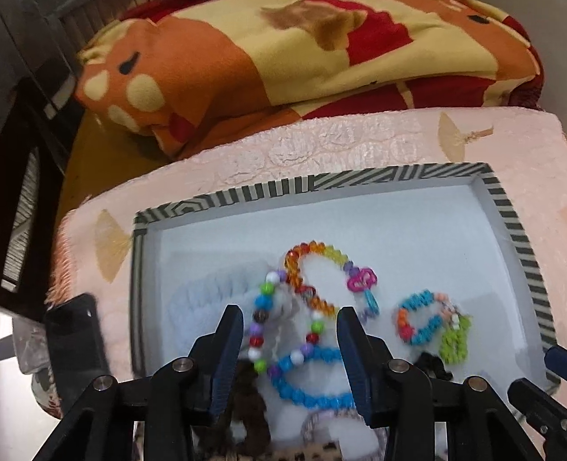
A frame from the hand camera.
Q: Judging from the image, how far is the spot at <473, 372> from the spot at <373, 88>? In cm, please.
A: Around 29 cm
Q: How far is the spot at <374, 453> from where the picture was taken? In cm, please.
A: Around 14 cm
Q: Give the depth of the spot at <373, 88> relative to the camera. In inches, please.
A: Around 10 in
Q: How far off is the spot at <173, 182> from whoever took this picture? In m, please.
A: Around 0.24 m
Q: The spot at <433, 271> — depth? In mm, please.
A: Around 201 mm
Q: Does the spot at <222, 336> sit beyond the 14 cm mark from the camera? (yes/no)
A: No
